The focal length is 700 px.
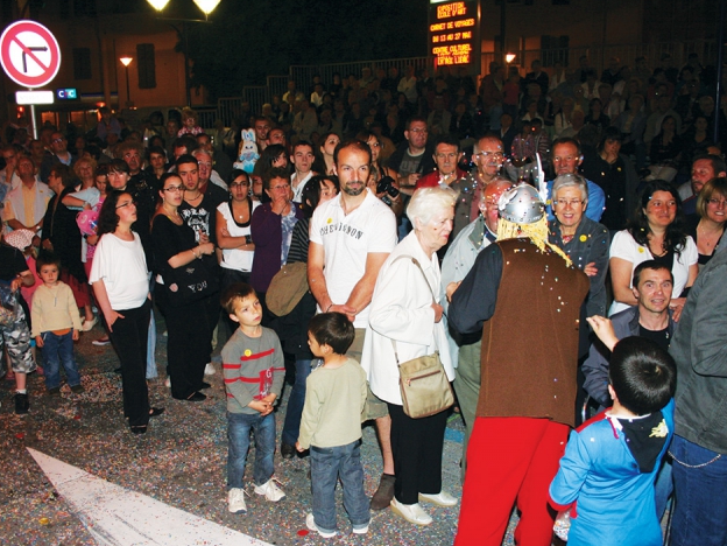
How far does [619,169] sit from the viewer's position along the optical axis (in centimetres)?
774

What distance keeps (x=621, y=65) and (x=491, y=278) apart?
1511cm

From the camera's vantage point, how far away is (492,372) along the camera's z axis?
328cm

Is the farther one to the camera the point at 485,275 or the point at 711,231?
the point at 711,231

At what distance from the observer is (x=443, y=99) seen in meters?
14.6

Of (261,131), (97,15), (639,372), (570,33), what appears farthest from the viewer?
(97,15)

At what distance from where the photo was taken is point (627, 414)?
2.93m

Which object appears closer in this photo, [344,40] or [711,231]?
[711,231]

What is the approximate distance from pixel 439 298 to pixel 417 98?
551 inches

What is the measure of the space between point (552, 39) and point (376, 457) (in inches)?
1276

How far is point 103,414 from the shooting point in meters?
5.99

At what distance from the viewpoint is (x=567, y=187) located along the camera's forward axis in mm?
4377

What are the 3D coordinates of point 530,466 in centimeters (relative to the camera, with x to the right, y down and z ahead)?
(82, 95, 348)

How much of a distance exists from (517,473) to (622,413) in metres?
0.62

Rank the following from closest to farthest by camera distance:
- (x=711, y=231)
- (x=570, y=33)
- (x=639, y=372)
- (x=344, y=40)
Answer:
1. (x=639, y=372)
2. (x=711, y=231)
3. (x=344, y=40)
4. (x=570, y=33)

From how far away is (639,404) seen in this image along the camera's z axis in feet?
9.45

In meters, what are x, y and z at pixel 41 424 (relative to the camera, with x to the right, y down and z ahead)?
(-2.75, 1.29, 5.82)

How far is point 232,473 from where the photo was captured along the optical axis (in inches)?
175

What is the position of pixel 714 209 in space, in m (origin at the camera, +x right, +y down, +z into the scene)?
(2.53, -0.46, 5.16)

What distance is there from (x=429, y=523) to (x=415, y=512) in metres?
0.10

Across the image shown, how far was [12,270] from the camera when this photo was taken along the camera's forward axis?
6098 millimetres

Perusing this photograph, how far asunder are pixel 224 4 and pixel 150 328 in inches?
989
